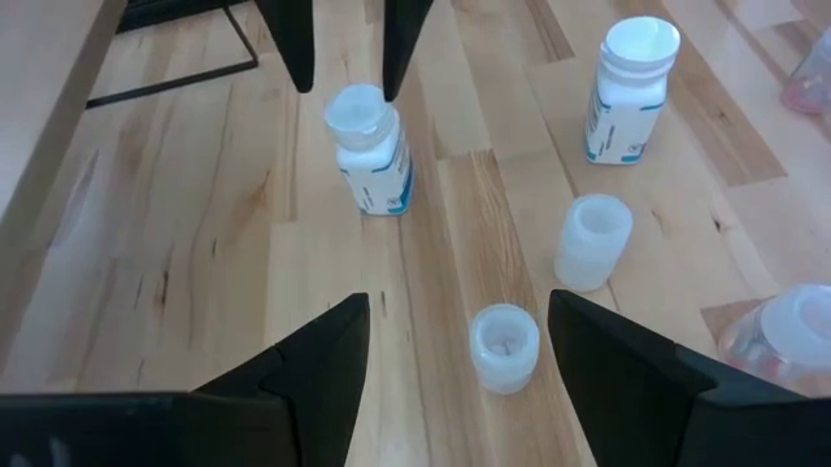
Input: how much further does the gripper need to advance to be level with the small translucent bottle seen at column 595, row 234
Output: 9.7 centimetres
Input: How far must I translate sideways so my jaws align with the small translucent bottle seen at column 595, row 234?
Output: 7.5 centimetres right
